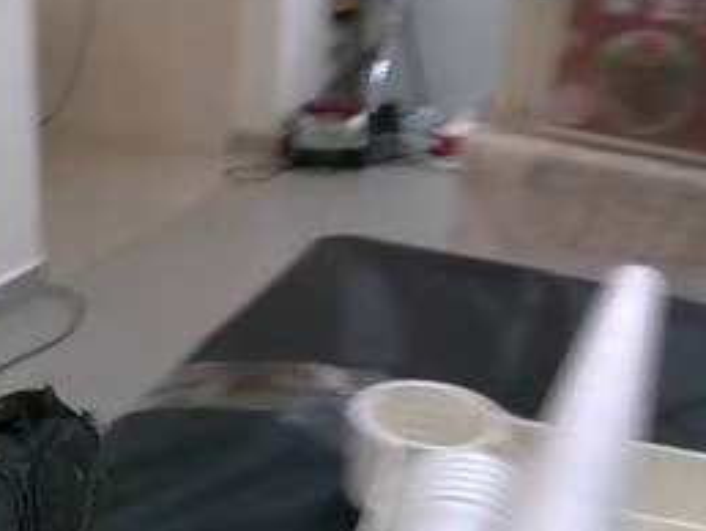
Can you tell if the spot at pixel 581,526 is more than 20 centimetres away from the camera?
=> Yep.
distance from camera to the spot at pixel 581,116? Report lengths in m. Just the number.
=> 0.952
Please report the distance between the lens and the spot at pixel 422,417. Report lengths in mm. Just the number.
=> 410
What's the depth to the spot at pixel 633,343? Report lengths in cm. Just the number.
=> 42.0
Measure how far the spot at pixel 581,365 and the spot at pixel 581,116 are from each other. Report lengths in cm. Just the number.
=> 58.3
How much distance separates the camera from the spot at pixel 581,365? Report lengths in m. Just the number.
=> 0.403
